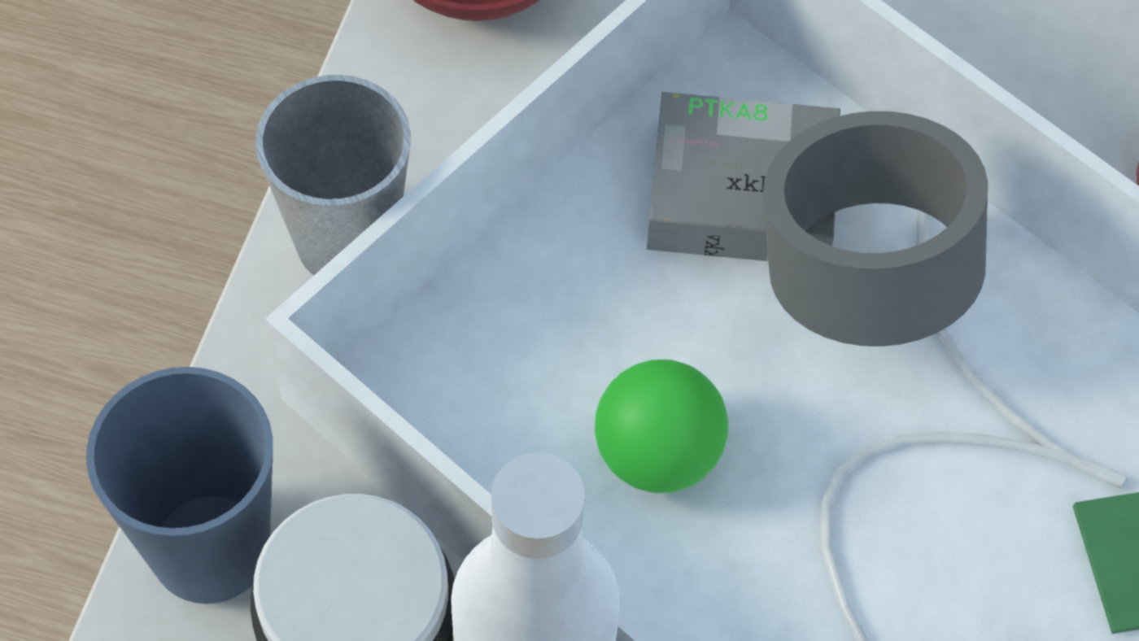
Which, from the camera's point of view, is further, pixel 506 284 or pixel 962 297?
pixel 506 284

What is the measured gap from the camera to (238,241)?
1772 mm

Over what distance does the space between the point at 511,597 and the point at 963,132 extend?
0.371 meters

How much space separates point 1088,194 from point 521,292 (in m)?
0.253

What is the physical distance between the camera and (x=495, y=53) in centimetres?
108.9

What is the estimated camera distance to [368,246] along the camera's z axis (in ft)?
3.119

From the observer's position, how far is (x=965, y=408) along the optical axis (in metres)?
1.001

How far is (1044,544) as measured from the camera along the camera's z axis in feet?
3.186

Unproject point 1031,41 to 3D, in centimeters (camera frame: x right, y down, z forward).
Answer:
(22.3, -13.5, 109.8)

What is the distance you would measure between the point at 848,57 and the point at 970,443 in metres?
0.192

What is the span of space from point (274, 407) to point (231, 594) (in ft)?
0.297

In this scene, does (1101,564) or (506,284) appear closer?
(1101,564)

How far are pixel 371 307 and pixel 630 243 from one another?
12.6 centimetres

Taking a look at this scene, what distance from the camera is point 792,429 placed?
994 mm

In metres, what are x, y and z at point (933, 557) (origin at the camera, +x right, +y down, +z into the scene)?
(0.155, 0.101, 0.967)

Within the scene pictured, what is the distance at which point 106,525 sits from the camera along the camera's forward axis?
1657 millimetres

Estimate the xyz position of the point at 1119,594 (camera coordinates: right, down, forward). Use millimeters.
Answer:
(231, 115, 956)

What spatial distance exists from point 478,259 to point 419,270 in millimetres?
34

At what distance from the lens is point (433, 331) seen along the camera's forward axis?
1.014m

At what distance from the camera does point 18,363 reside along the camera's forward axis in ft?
5.637
